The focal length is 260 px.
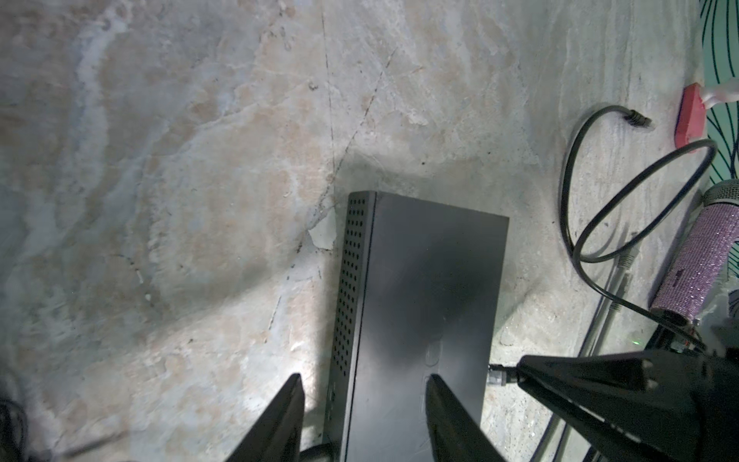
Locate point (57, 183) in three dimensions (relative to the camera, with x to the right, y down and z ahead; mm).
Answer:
(-109, -18, 92)

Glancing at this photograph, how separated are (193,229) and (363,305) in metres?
0.082

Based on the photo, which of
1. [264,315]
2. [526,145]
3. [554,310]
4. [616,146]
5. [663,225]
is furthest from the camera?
[663,225]

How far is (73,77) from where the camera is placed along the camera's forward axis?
92mm

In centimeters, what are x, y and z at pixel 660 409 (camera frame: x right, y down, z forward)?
(14.0, 7.6, 12.2)

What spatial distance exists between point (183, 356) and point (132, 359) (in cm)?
1.7

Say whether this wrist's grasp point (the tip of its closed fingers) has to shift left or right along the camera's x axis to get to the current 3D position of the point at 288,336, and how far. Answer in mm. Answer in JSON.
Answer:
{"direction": "left", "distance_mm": 38}

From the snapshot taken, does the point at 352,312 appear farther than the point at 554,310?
No

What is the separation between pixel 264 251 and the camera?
126 millimetres

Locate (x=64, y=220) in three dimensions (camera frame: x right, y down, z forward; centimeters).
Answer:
(-10.9, -0.6, 9.4)

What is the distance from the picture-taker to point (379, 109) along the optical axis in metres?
0.146

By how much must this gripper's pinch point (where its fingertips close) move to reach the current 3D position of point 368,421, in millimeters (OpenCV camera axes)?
(3, 36, 37)

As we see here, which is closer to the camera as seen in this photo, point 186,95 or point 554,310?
point 186,95

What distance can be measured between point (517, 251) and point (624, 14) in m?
0.248

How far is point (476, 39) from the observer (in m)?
0.172

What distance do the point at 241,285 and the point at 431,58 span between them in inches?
6.36

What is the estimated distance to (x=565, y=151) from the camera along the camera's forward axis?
0.753ft

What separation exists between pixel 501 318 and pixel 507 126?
0.141m

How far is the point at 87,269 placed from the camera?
9.8cm

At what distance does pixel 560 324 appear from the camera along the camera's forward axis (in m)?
0.253

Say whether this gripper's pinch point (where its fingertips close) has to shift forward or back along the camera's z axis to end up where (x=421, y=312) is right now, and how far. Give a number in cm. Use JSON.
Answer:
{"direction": "forward", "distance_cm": 4.3}

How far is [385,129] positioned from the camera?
148 mm

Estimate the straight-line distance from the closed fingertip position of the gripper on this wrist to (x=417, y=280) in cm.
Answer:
5.8

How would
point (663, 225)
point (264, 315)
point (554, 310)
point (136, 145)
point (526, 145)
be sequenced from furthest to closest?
point (663, 225)
point (554, 310)
point (526, 145)
point (264, 315)
point (136, 145)

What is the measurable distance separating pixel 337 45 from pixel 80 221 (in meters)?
0.130

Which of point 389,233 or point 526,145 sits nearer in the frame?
point 389,233

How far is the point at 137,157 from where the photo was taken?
0.101 m
